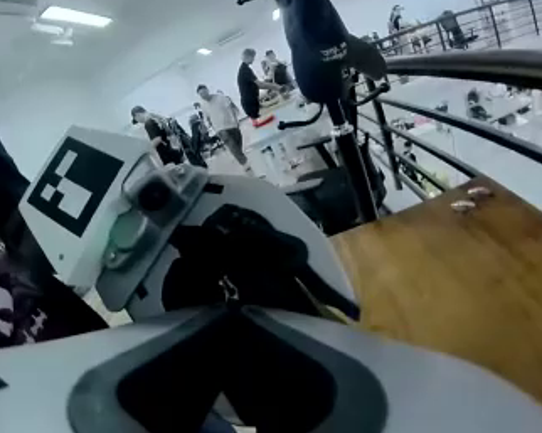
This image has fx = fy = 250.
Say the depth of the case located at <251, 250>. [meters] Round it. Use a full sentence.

The range from the camera to the case located at <251, 250> is 0.14 meters.

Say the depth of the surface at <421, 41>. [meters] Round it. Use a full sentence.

The range from the camera to the surface at <421, 41> is 3.92 meters.

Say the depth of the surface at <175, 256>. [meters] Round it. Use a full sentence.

The range from the camera to the surface at <175, 256> is 0.14 meters.

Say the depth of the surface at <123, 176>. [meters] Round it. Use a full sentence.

The range from the camera to the surface at <123, 176> is 0.12 meters.

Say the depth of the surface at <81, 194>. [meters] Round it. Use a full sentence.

The range from the camera to the surface at <81, 194> is 0.12 meters.

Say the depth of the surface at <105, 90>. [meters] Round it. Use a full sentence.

The range from the camera to the surface at <105, 90> is 4.09 meters.

